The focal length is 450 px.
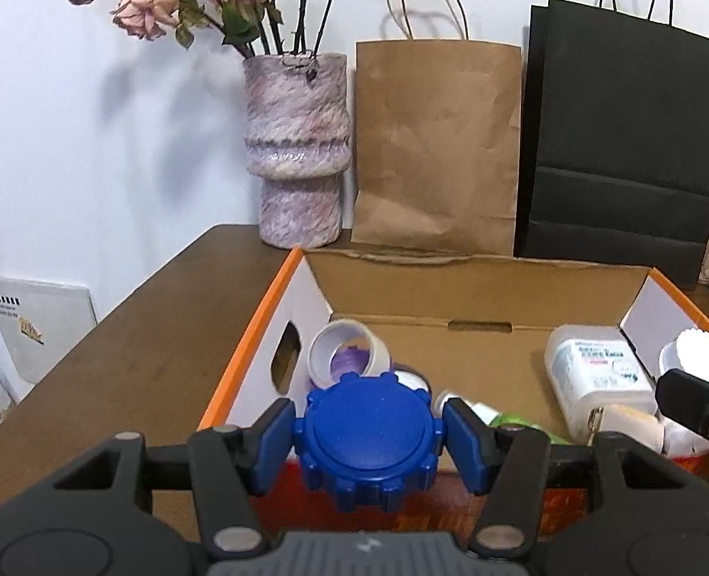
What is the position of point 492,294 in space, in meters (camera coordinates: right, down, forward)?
(0.125, 0.006, 0.394)

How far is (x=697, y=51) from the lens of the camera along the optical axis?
364 millimetres

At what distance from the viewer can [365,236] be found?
0.594 m

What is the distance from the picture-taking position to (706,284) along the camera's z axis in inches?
19.42

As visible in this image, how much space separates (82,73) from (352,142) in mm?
519

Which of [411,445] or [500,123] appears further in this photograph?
[500,123]

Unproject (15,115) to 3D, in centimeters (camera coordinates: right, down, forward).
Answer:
(-70.4, -35.9, 68.4)

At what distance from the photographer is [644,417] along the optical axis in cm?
23.2

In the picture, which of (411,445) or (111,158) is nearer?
(411,445)

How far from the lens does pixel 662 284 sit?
340mm

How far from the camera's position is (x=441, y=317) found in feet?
1.347

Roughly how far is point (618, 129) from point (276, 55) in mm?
401

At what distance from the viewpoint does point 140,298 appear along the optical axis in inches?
18.12

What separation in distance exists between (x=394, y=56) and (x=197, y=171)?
0.361m

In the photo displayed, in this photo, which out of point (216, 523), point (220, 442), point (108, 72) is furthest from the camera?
point (108, 72)

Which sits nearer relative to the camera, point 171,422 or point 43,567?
point 43,567

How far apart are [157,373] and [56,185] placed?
25.39 inches

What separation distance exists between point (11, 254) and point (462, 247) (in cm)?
100.2

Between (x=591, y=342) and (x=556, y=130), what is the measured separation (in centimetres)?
27.3

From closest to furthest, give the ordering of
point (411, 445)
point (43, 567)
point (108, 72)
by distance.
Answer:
point (43, 567) < point (411, 445) < point (108, 72)

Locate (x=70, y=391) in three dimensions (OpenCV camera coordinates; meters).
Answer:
(-0.240, 0.085, 0.318)

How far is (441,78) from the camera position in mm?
503

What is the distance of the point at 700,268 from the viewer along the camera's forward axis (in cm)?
47.2
